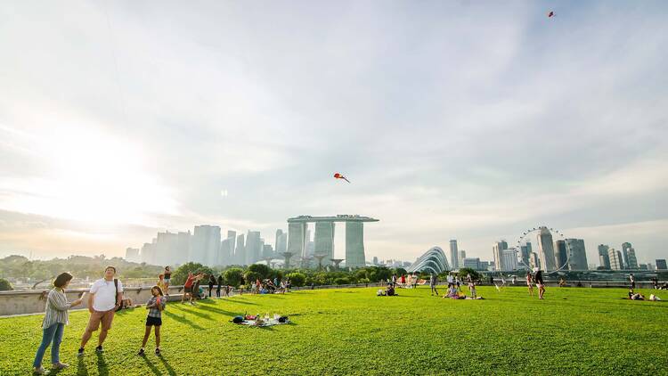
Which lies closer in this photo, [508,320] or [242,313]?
[508,320]

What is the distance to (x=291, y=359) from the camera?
25.5 ft

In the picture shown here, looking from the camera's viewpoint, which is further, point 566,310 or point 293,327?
point 566,310

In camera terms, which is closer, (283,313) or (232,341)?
(232,341)

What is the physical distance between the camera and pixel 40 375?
6539 millimetres

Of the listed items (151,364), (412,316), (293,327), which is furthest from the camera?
(412,316)

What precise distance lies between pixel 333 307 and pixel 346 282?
2200 inches

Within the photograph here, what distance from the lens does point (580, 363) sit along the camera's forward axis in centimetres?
730

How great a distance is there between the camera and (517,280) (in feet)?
143

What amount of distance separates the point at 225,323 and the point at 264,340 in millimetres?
3826

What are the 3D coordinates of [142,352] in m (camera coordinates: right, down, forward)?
(-4.89, 4.20, 8.20)

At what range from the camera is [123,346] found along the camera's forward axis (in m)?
8.97

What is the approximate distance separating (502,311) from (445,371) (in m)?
10.1

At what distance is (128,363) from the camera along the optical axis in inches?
297

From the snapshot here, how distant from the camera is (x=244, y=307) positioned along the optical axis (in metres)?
18.3

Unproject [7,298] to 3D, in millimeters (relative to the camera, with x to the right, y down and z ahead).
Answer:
(-15076, 5121, 14797)

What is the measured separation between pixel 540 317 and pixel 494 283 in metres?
33.2

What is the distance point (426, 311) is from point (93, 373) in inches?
523

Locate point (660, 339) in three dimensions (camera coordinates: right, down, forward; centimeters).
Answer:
(956, 442, 938)

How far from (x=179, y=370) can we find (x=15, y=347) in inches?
218

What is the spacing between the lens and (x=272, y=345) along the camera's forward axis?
9.10 metres

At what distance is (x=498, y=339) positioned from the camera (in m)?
9.55

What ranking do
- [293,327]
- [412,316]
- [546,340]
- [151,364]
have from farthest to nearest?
[412,316], [293,327], [546,340], [151,364]
